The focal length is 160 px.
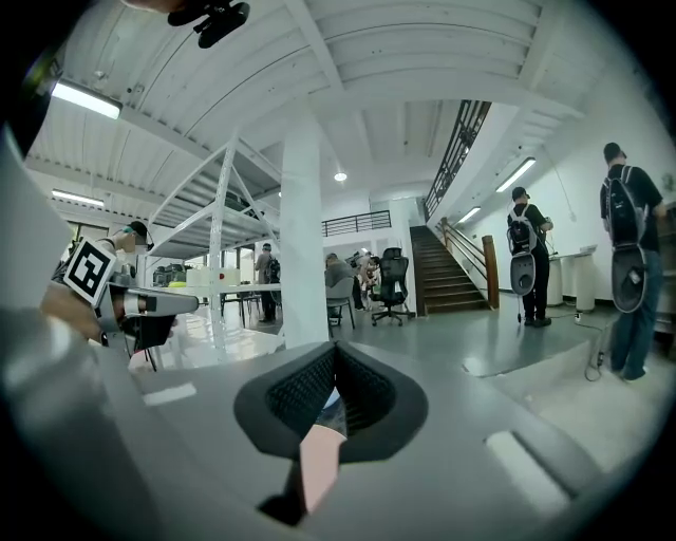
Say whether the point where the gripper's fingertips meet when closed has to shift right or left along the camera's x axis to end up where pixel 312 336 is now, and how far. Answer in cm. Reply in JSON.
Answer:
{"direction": "left", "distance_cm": 17.1}

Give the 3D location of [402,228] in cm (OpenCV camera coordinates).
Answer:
(109.9, -60.4, 262.8)

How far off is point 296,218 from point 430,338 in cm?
183.1

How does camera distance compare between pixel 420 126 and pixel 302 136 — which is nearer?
pixel 302 136

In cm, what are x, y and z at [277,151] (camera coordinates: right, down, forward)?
(-180.8, -324.3, 388.5)

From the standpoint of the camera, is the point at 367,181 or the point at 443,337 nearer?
the point at 443,337

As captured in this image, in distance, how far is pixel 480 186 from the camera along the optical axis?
2.507 metres

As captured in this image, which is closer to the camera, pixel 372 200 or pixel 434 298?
pixel 434 298

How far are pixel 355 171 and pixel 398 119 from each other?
299.3cm

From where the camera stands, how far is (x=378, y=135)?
4805 millimetres

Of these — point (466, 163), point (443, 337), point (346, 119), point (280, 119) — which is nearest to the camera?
point (280, 119)

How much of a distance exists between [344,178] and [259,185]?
6.098m

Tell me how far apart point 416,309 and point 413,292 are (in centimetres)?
28.7

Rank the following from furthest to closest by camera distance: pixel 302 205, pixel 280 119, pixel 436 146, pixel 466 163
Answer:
pixel 436 146 → pixel 466 163 → pixel 280 119 → pixel 302 205

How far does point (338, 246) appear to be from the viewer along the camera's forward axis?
706.8 cm

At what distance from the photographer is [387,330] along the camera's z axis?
203.6cm

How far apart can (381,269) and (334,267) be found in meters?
0.715

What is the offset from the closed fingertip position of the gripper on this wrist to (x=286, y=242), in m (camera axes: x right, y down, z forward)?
(-0.339, -0.191, 0.902)

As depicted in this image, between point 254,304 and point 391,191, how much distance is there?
7.150 m

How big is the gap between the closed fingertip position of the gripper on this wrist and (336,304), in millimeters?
2018

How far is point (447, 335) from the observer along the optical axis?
1.552 metres

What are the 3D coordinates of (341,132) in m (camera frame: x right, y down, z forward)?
(0.067, -4.380, 4.446)

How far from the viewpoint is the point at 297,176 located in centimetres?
104.2

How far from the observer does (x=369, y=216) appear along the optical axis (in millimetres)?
6897

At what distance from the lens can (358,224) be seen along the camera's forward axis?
7021 mm

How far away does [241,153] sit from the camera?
0.772m

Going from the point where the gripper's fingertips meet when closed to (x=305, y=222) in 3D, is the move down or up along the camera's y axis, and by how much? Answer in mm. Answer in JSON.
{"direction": "up", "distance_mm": 327}
